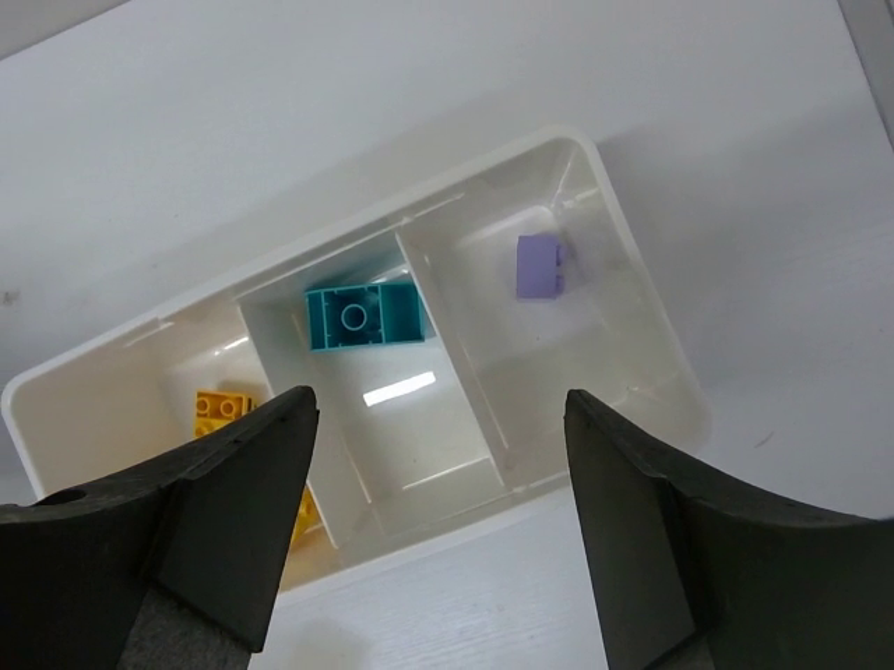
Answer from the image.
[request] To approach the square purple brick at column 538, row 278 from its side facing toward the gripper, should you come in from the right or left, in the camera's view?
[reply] left
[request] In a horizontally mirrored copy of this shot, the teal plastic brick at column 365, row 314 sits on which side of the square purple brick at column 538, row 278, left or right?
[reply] right
